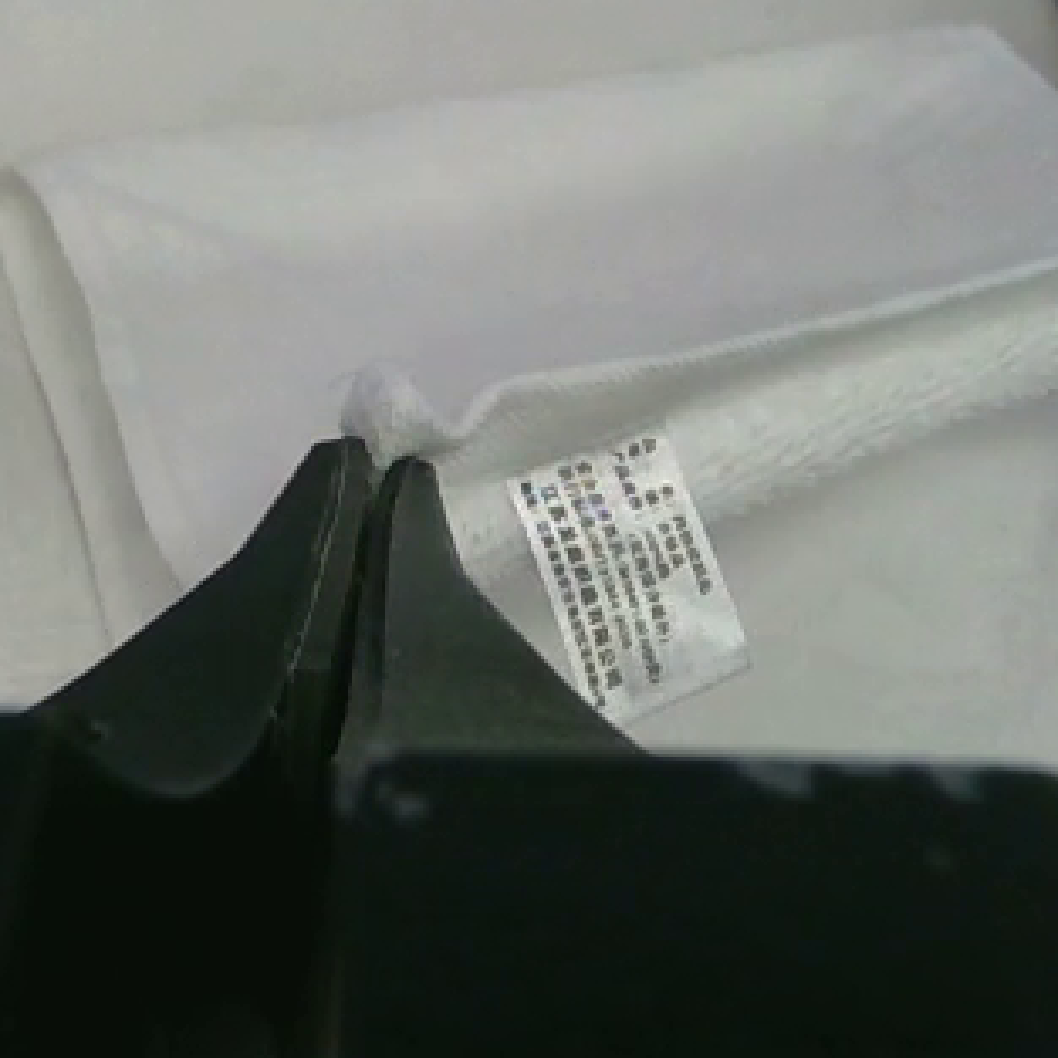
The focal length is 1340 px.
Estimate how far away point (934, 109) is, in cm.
51.3
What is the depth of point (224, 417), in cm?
37.3
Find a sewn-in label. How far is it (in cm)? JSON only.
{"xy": [616, 539], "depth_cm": 16.8}
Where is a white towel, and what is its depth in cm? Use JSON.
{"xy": [799, 258], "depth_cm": 46.1}
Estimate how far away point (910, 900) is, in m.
0.030
